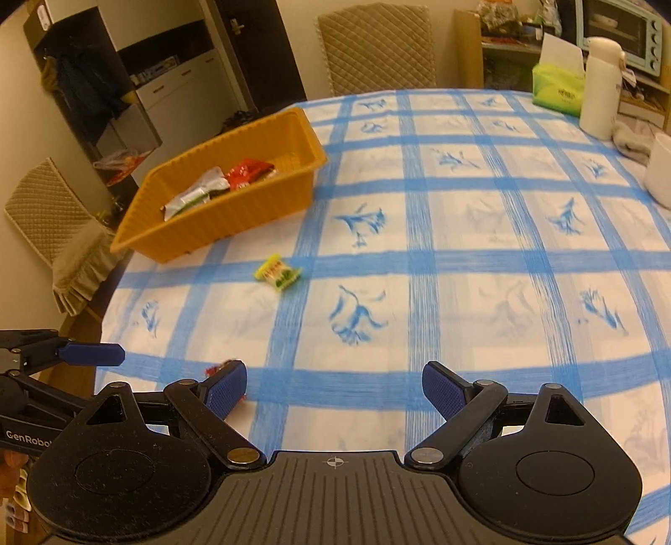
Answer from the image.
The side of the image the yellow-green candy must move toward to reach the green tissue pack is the right.
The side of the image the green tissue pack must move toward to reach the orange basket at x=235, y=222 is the left.
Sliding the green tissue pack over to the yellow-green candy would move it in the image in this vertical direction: down.
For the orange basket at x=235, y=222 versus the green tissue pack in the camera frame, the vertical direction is down.
